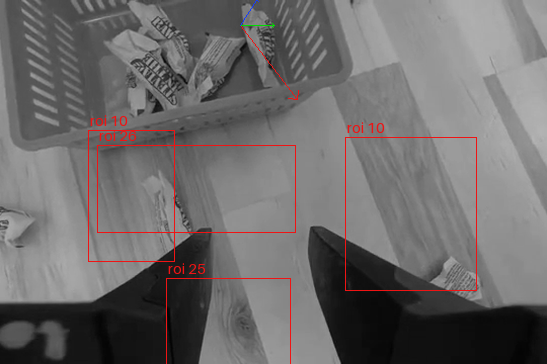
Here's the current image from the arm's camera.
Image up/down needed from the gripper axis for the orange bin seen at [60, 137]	up
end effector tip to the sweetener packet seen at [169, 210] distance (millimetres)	83
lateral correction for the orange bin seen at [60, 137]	left
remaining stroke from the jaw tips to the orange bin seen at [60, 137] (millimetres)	43
